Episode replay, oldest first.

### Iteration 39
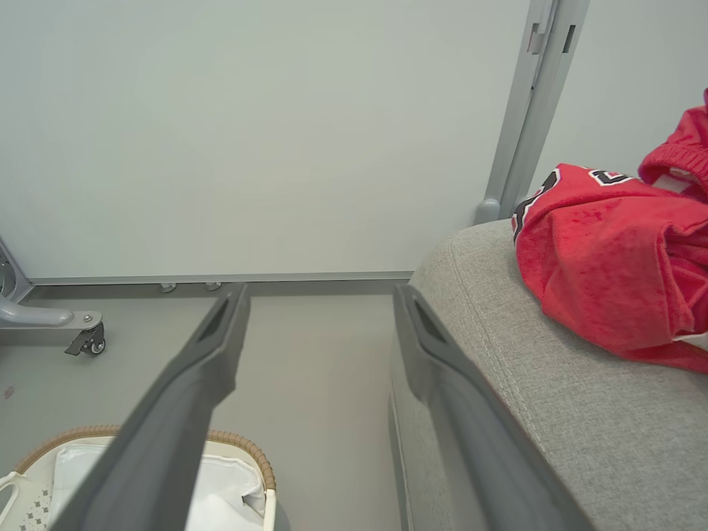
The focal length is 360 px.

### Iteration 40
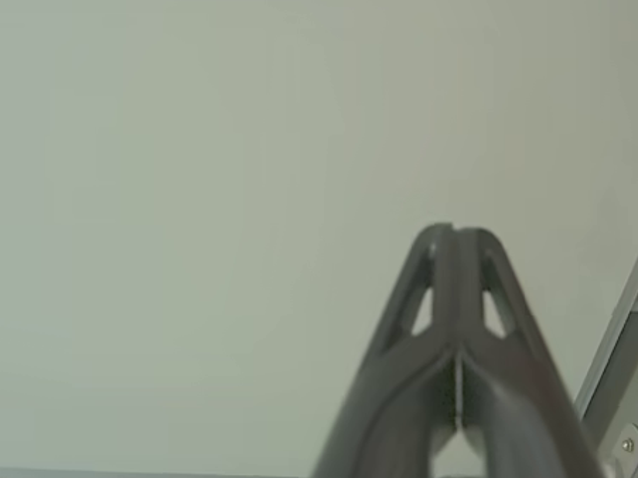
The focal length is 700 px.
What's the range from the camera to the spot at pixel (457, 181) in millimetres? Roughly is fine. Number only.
714

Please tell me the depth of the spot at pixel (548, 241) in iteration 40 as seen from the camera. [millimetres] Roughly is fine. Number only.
753

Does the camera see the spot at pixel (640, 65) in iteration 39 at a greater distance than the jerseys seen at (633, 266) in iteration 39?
Yes

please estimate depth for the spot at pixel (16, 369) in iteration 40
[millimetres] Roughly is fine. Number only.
836

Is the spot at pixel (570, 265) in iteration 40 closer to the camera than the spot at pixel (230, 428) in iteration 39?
No

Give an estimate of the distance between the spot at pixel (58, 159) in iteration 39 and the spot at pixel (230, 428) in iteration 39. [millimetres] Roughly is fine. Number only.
552

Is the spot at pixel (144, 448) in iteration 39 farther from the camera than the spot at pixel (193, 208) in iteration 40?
No

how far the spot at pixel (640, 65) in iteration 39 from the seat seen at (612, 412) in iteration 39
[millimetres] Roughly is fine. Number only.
581

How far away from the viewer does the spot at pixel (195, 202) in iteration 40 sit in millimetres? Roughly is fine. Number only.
725

